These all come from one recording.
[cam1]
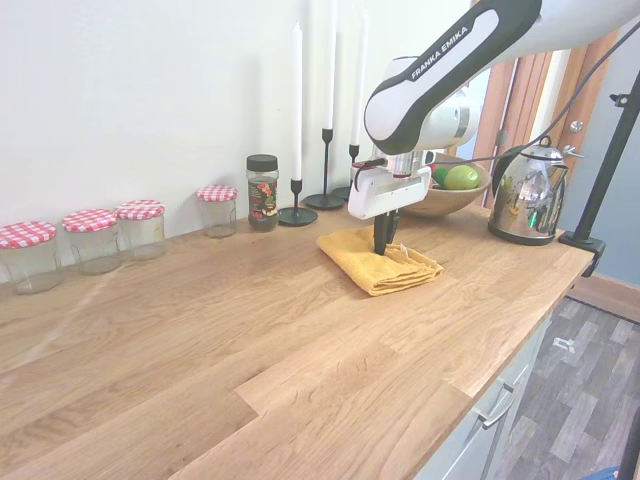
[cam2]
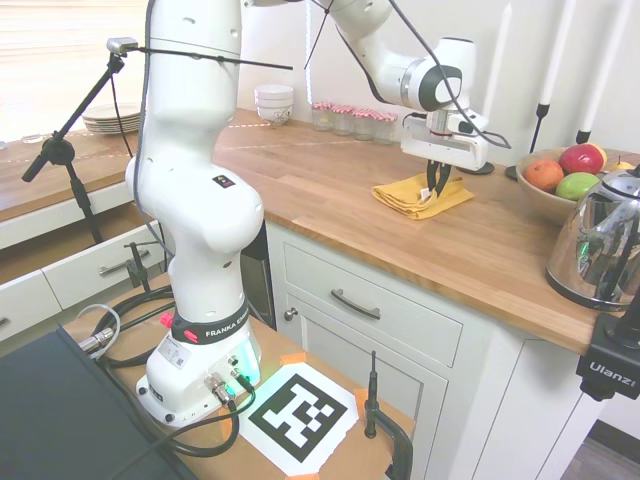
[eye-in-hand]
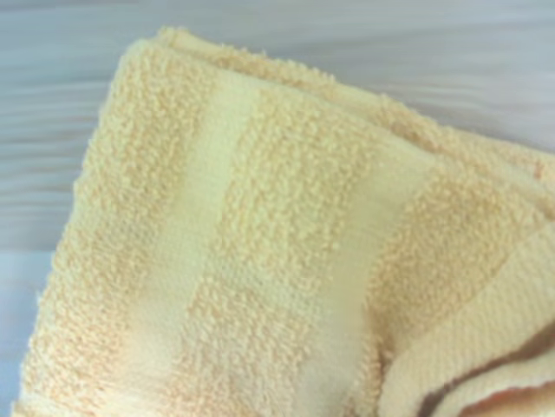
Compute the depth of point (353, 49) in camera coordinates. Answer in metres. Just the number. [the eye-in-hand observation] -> 0.204
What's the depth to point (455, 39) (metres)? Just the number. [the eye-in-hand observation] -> 0.203
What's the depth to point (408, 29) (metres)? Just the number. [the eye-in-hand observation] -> 0.203
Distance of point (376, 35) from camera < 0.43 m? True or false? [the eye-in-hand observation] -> True.
